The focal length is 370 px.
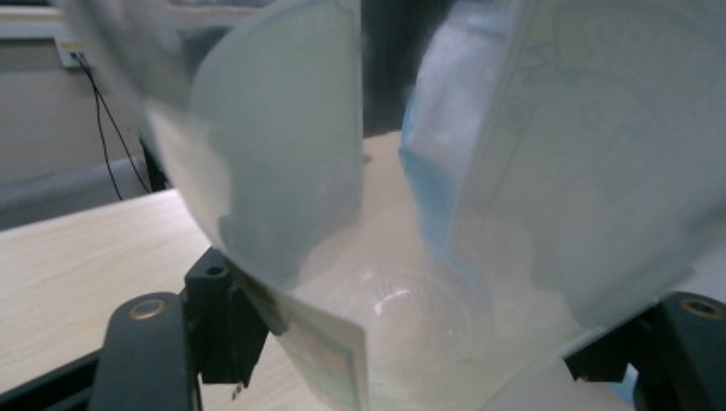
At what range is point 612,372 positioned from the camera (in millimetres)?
71

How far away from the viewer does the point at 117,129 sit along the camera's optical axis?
4.187ft

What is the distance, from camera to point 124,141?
1308 millimetres

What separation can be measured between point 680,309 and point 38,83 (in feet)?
4.984

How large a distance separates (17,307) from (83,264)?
58 mm

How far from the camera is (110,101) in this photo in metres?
1.232

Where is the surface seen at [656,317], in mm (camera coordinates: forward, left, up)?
(63, -50, -19)

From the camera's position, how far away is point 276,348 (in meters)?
0.296

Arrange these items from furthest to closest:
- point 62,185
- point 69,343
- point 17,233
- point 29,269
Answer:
point 62,185 > point 17,233 > point 29,269 > point 69,343

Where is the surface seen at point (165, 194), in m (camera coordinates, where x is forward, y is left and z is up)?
(0.472, 0.251, 0.013)

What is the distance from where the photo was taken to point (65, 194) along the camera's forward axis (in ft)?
4.760

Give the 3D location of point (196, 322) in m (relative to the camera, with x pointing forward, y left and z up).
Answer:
(0.067, 0.030, -0.021)

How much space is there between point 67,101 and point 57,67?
0.341 feet

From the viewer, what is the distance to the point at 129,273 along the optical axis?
0.352 m

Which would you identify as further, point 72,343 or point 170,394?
point 72,343

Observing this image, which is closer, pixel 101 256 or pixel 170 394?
pixel 170 394

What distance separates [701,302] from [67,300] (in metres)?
0.408

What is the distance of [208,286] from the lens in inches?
2.69

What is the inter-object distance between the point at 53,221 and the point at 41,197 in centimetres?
135.9

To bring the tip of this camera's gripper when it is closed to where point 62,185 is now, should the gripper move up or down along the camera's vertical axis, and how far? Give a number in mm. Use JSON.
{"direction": "up", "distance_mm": 84}

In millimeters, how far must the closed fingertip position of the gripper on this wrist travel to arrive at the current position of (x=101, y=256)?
374

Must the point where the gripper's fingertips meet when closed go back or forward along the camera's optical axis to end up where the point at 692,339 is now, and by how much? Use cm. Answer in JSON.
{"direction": "back", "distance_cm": 5.8}

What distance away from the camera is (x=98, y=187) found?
1.513 metres

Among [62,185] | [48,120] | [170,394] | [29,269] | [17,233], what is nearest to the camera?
[170,394]

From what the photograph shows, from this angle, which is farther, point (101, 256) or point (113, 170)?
point (113, 170)

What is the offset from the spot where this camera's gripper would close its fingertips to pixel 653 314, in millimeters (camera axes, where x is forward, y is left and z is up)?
(-49, -40, -12)
